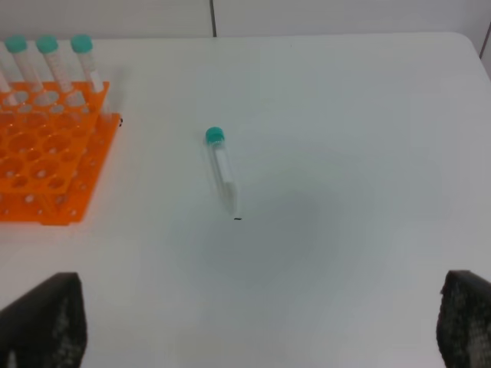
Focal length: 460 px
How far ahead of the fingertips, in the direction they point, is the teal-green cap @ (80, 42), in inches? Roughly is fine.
About 16 in

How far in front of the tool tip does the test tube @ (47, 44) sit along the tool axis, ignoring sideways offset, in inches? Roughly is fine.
About 16 in

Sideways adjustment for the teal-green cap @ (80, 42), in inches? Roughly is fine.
Left 7 in

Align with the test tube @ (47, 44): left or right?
Left

